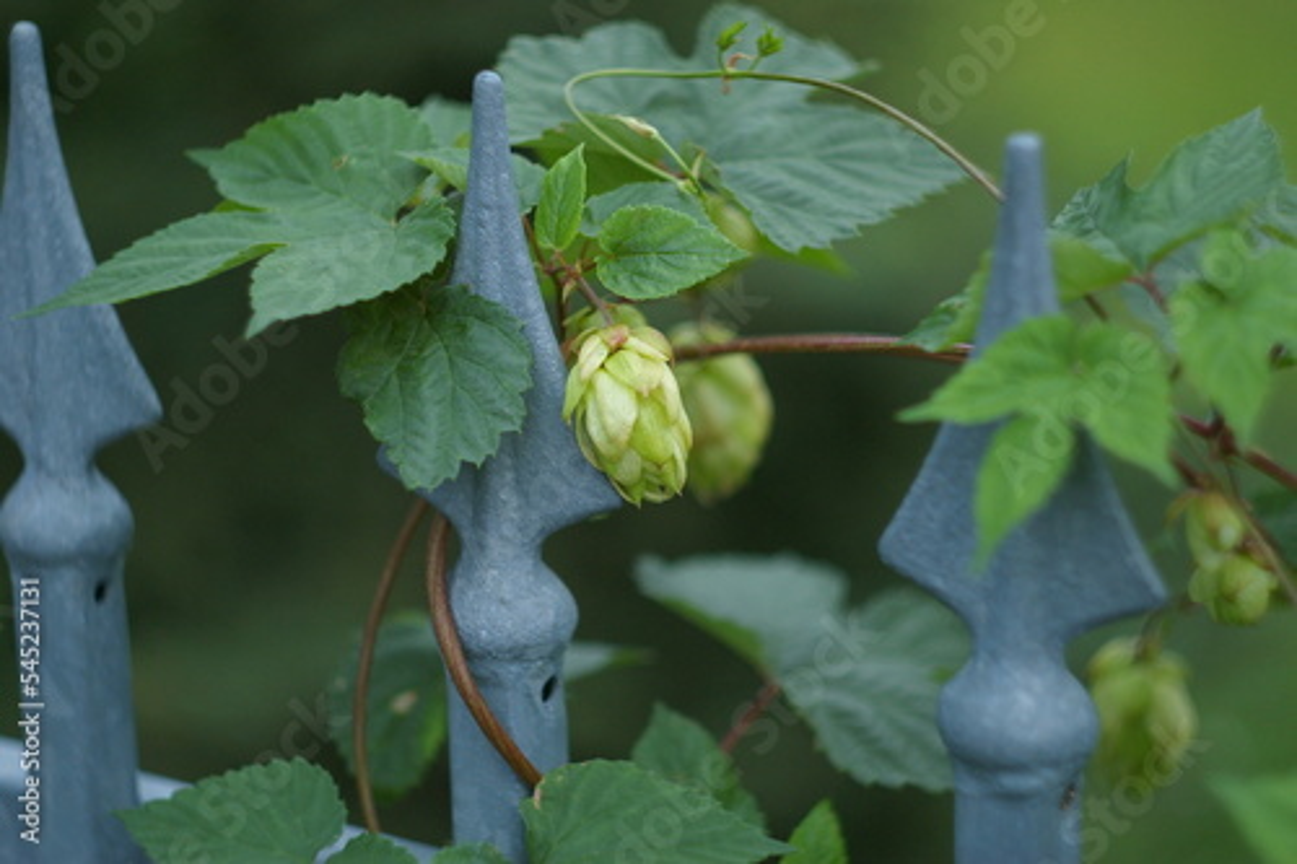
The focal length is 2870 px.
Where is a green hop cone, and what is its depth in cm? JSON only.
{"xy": [629, 411], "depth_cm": 52.0}
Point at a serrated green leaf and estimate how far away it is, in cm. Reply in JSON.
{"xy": [299, 216], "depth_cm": 56.4}
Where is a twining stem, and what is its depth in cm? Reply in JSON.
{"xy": [782, 79], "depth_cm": 59.5}
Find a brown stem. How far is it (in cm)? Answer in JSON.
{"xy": [369, 660], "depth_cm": 60.0}
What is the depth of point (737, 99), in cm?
65.2
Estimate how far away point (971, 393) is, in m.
0.470
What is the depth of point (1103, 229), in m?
0.519
